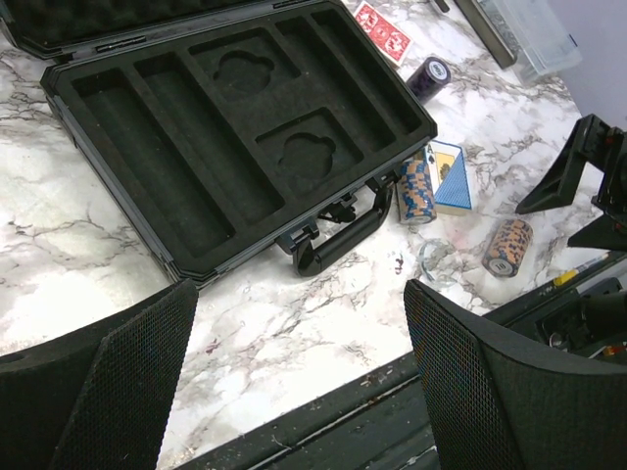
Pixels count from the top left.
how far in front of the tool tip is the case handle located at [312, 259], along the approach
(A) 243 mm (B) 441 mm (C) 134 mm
C

